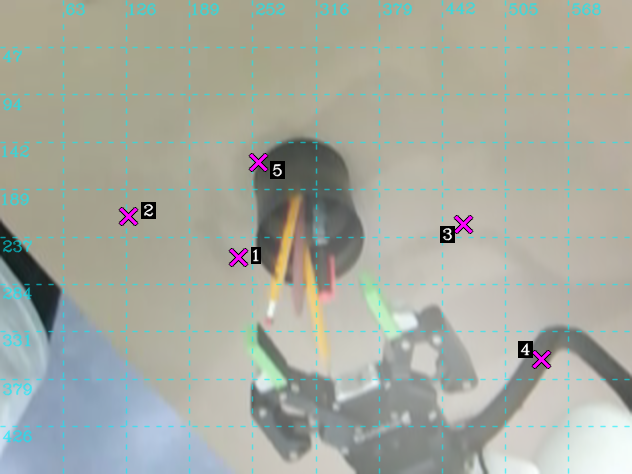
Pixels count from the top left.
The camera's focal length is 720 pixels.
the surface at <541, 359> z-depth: 53.4 cm
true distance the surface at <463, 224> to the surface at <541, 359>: 17.3 cm
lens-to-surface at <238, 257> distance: 66.1 cm
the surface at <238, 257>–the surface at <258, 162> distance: 9.8 cm
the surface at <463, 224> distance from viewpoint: 66.6 cm
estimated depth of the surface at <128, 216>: 62.8 cm
